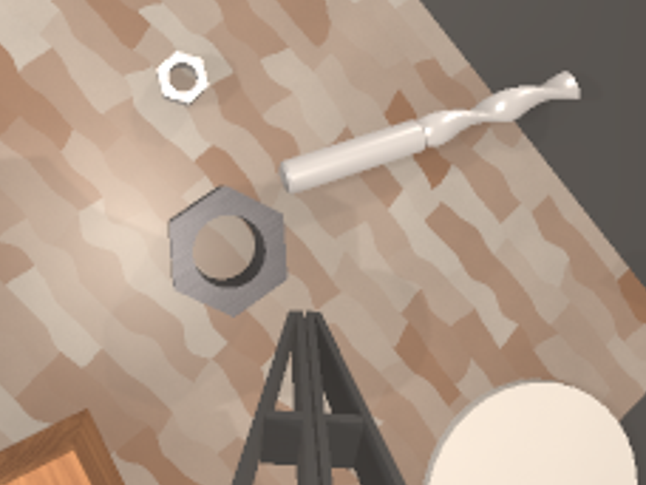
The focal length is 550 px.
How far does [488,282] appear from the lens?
23.4 centimetres

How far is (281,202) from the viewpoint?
0.205 metres

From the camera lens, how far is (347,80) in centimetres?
20.9

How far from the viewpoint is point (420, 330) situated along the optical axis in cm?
22.7

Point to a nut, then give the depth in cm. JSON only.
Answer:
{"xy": [267, 265], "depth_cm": 18.5}

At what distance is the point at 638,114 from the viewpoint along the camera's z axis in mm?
250
